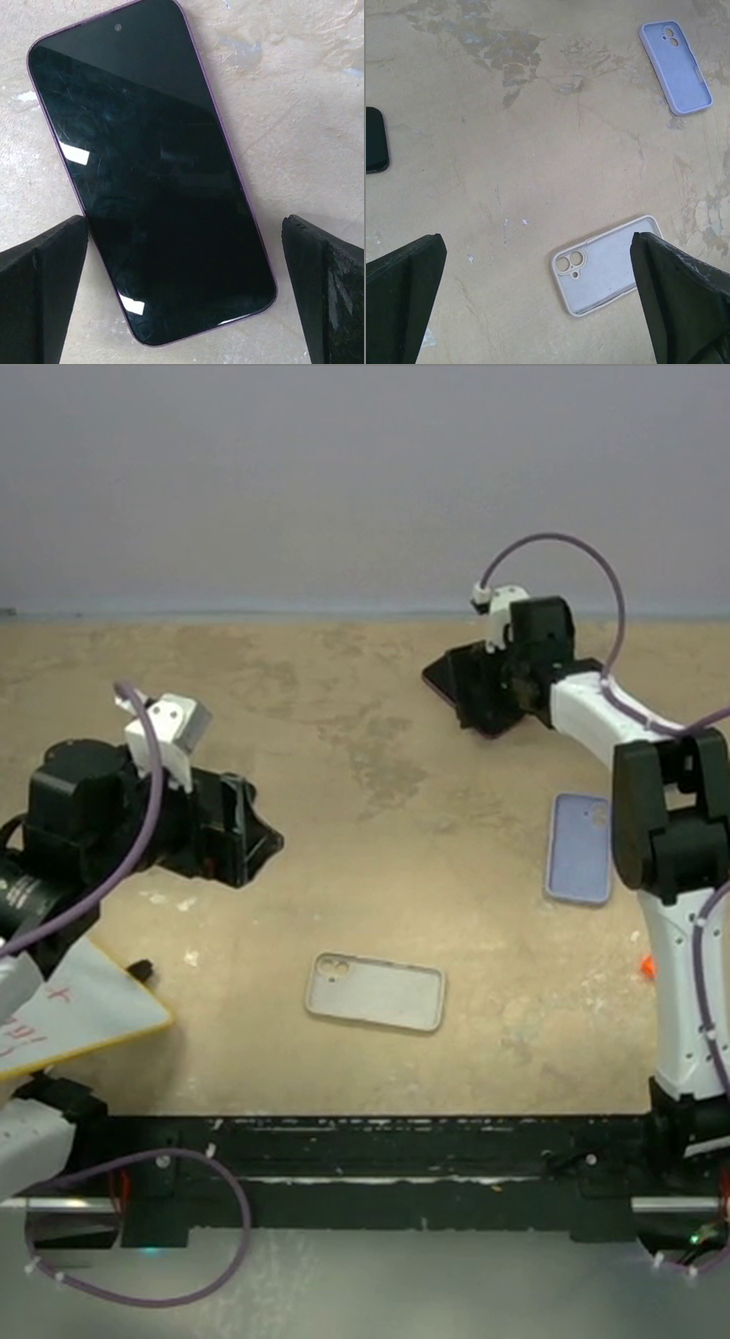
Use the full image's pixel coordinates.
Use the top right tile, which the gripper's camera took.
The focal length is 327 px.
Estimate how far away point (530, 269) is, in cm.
36.0
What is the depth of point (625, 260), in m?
0.40
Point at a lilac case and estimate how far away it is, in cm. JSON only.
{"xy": [675, 67], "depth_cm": 49.9}
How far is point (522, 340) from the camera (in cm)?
34.1
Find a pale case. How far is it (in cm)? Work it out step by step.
Pixel: (606, 265)
Edge pixels: (598, 234), (624, 294)
Size in the image = √((624 − 598)² + (294 − 234)²) = 65 px
Physical size ≈ 7.8 cm
Depth = focal length × physical size ÷ size in the image = 327 × 7.8 ÷ 65 = 39.2 cm
